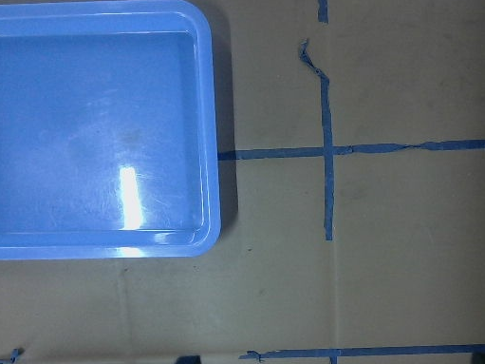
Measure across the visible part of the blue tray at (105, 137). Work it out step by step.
Actual size: about 26.3 cm
Edges: (102, 2), (108, 256)
Size in pixels = sqrt((108 - 102)^2 + (256 - 2)^2) = 254 px
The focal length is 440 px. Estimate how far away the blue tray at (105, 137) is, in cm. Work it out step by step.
Depth = focal length * actual size / size in pixels = 440 * 26.3 / 254 = 45.6 cm
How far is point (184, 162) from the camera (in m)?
0.494
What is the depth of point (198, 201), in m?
0.501
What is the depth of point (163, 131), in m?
0.488
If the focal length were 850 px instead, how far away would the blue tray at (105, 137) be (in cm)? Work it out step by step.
Depth = focal length * actual size / size in pixels = 850 * 26.3 / 254 = 88.0 cm
